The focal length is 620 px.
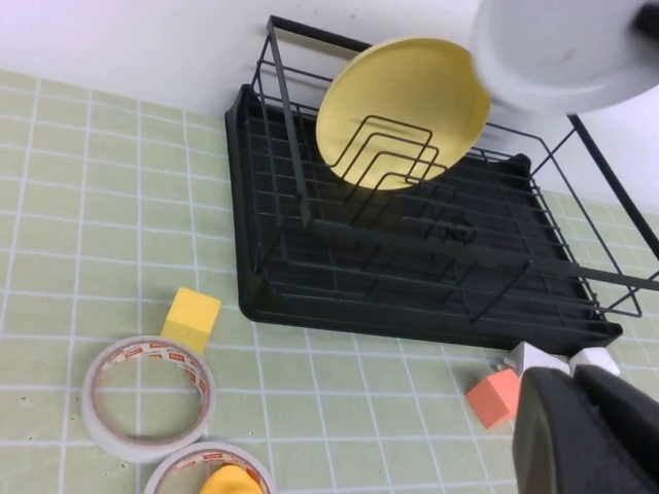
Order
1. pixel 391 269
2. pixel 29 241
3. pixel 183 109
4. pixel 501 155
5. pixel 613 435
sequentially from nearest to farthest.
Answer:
pixel 613 435 < pixel 29 241 < pixel 391 269 < pixel 183 109 < pixel 501 155

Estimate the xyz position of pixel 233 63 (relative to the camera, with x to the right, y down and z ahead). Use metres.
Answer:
(-0.103, -0.212, 0.687)

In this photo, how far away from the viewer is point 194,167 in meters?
0.65

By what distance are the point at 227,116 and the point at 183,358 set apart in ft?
1.12

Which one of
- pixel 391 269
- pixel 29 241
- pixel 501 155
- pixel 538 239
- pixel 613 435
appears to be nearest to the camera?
pixel 613 435

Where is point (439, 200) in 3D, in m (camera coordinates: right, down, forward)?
(0.139, -0.068, 0.766)

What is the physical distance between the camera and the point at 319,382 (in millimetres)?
533

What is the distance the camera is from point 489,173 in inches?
33.66

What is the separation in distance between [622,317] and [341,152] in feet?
1.36

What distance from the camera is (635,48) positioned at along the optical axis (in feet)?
1.60

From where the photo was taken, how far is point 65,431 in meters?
0.42

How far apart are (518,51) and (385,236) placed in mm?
179

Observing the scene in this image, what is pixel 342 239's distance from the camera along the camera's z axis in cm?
64.2

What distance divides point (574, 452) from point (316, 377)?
462 mm

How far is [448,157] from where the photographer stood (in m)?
0.71

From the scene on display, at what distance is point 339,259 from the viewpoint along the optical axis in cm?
61.7

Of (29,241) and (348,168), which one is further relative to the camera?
(348,168)

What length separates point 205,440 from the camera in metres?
0.46

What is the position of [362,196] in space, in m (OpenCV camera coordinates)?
(0.042, -0.068, 0.711)

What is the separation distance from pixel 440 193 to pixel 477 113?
13.2 centimetres

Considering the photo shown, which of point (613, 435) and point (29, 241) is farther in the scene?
point (29, 241)

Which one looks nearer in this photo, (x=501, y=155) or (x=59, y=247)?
(x=59, y=247)

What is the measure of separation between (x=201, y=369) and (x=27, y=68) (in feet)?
1.28
